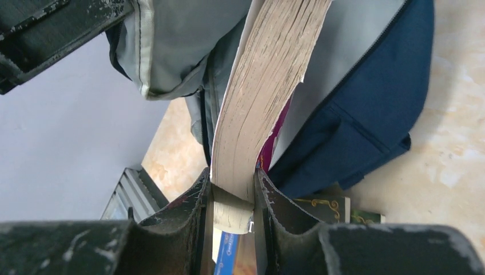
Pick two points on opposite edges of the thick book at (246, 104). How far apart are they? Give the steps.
Physical size ≈ 3.0 cm
Edge pixels: (225, 96), (278, 116)
Size in pixels = √((278 − 225)² + (116 − 96)²) = 57 px
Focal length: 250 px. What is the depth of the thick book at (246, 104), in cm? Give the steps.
Depth = focal length × physical size / size in pixels = 250 × 3.0 / 57 = 13.2 cm
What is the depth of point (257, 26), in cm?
11.4
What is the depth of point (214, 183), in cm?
13.0
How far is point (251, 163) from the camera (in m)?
0.134
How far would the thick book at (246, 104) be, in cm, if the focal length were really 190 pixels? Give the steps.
Depth = focal length × physical size / size in pixels = 190 × 3.0 / 57 = 10.0 cm
